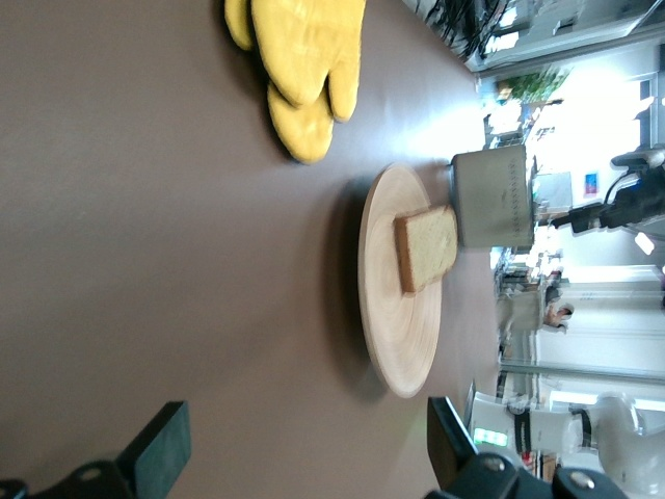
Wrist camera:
- For pixel (381, 386) and pixel (312, 183), which is farther from the camera?
(A) pixel (381, 386)
(B) pixel (312, 183)
- A
- distance from camera to pixel (255, 371)?
(A) 508 mm
(B) 796 mm
(C) 324 mm
- C
- I'd like to know the distance between pixel (378, 336) and pixel (267, 404).
(A) 330 mm
(B) 1292 mm
(C) 166 mm
(D) 652 mm
- C
- What distance separates pixel (267, 404) from the camera?
(A) 335 mm
(B) 173 mm
(C) 1262 mm
(D) 650 mm
- A
- distance from camera to pixel (378, 336)?
(A) 459 mm
(B) 716 mm
- A
- Range to pixel (341, 129)?
(A) 478 mm
(B) 289 mm
- A
- what depth is pixel (291, 382) at
(A) 367 mm
(B) 525 mm
(C) 751 mm
(D) 1075 mm
- A
